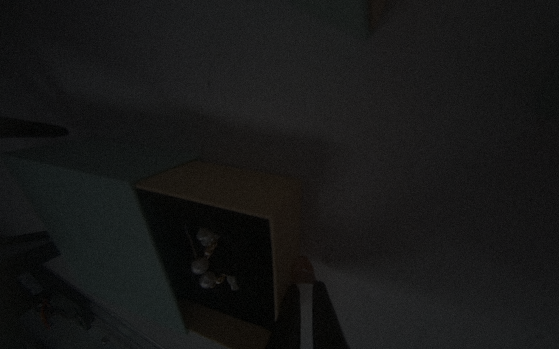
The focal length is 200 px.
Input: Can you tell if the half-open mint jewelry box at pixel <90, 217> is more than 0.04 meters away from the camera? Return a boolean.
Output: true
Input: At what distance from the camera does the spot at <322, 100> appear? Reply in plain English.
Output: I'd estimate 0.073 meters.
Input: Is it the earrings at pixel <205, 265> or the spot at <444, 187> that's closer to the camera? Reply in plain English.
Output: The spot at <444, 187> is the nearer one.
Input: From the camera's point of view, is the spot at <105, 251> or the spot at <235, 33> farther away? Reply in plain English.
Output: The more distant is the spot at <105, 251>.
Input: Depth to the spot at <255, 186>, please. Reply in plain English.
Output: Its depth is about 0.084 meters.
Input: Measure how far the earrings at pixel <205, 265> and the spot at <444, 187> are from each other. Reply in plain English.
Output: Around 0.123 meters, point to point.
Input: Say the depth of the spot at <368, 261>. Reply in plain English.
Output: Estimated at 0.095 meters.
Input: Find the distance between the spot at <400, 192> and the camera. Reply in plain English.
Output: The spot at <400, 192> sits about 0.078 meters away.
